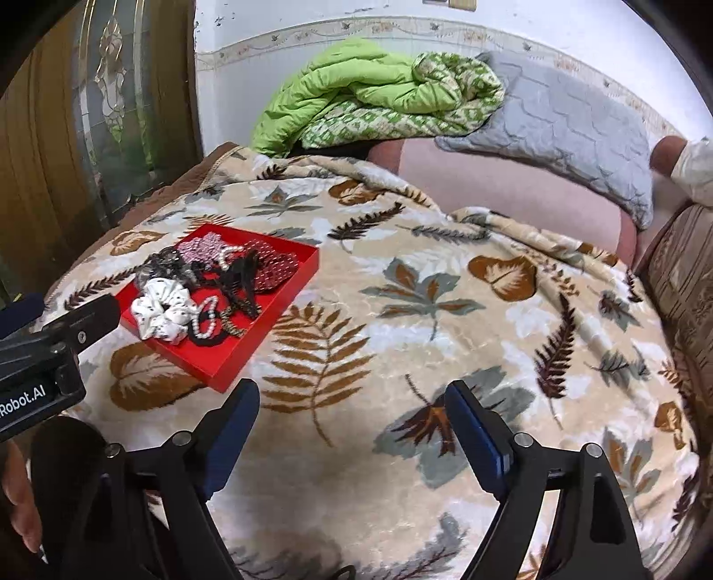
Can you tell how far the surface at (474,358) is from the camera? A rough figure will do. Use a full sentence. Answer: The distance from the camera to the surface at (474,358) is 29cm.
How far off is the surface at (491,390) from the surface at (163,377)? A rough figure will do. Use a full sentence. Answer: The Euclidean distance from the surface at (163,377) to the surface at (491,390) measures 36cm.
From the camera's point of view, how much farther is the surface at (300,329) than the surface at (491,390)? A rough figure will do. Use a full sentence. Answer: Relative to the camera, the surface at (300,329) is deeper than the surface at (491,390) by 6cm.
For this image, determine the depth of the surface at (304,79). A rough figure will do. Use a full sentence. Answer: The range from the camera to the surface at (304,79) is 55cm.
The surface at (539,303) or the surface at (151,224): which one is farther away from the camera? Use a full sentence. Answer: Of the surface at (539,303) and the surface at (151,224), the one with the larger depth is the surface at (151,224).
the depth at the surface at (163,377)? A rough figure will do. Use a full sentence. Answer: The camera is separated from the surface at (163,377) by 24cm.
